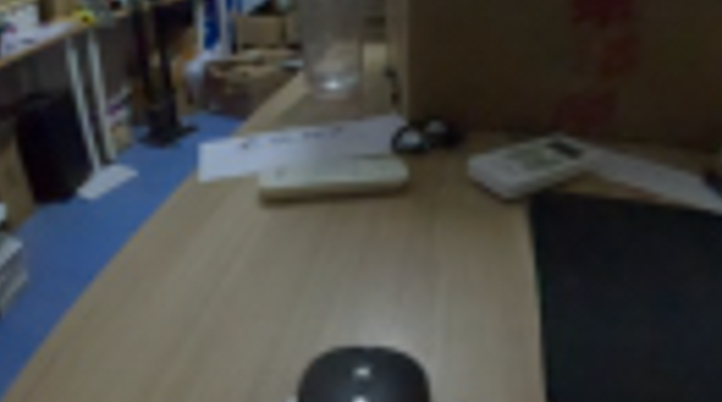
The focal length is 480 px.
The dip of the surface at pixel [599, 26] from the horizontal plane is 88 degrees.
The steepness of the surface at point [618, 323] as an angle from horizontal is 1 degree.
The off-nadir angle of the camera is 61 degrees.
